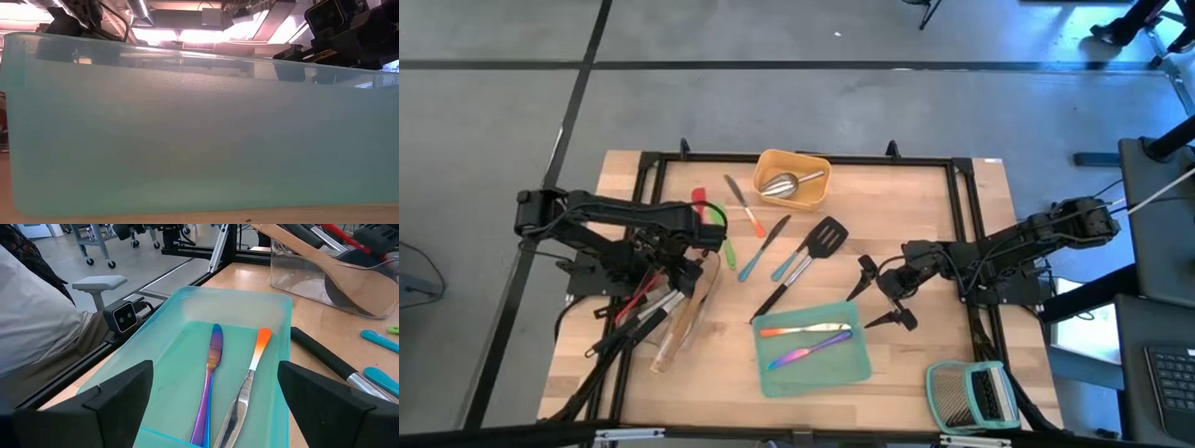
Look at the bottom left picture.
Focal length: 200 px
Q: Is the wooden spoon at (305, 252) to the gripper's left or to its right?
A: Right, that's it.
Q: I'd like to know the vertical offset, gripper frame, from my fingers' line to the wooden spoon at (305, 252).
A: Target offset 0.068 m up.
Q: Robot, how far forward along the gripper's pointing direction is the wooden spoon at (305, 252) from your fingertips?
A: Looks like 0.310 m.
